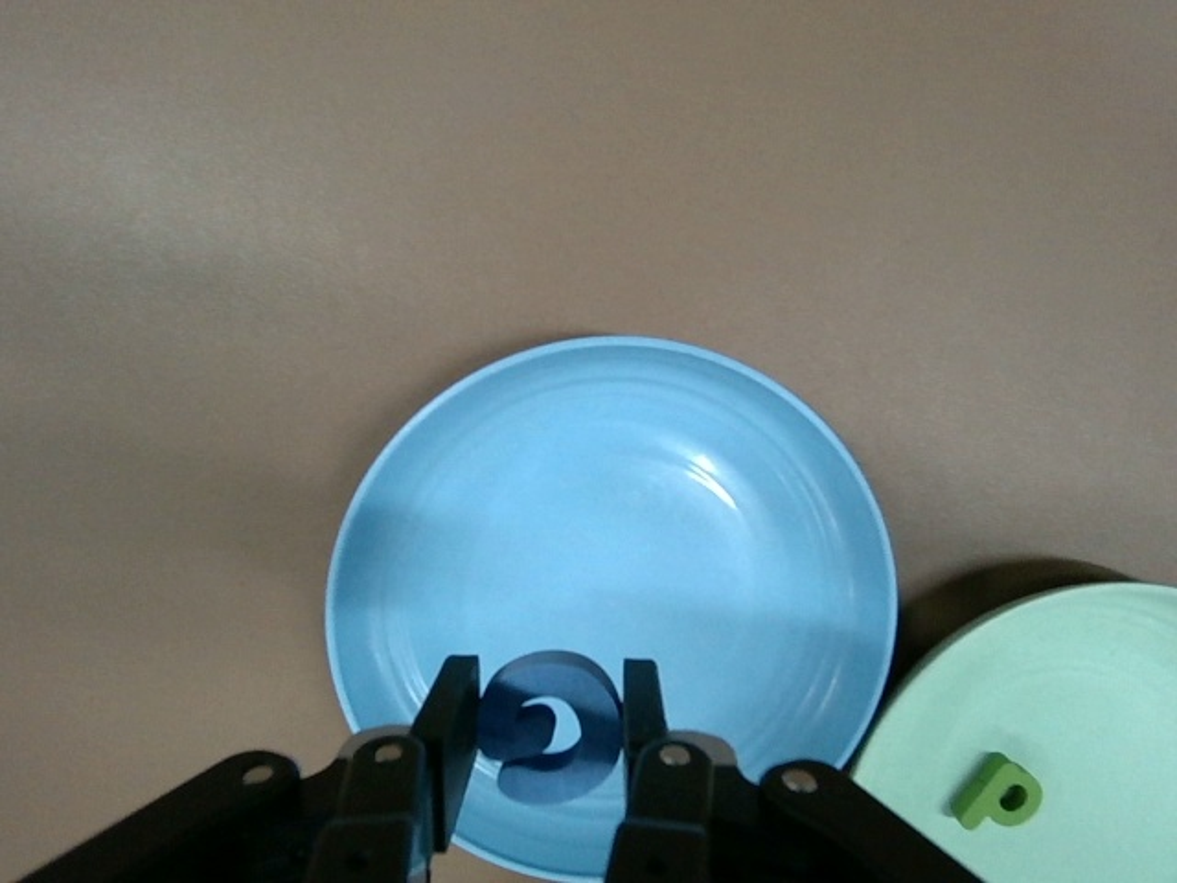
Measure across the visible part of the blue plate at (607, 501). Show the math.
Real size ≈ 18.6 cm
Edges: (348, 513), (894, 582)
Size in pixels = √((894 − 348)² + (582 − 513)²) = 550 px
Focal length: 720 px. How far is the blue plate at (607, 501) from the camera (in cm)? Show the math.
Distance from the camera = focal length × real size ÷ size in pixels = 720 × 18.6 ÷ 550 = 24.3 cm
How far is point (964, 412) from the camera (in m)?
0.27
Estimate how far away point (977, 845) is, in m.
0.29
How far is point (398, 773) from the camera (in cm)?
11.1
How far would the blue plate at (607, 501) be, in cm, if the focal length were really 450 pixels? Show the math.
Distance from the camera = focal length × real size ÷ size in pixels = 450 × 18.6 ÷ 550 = 15.2 cm
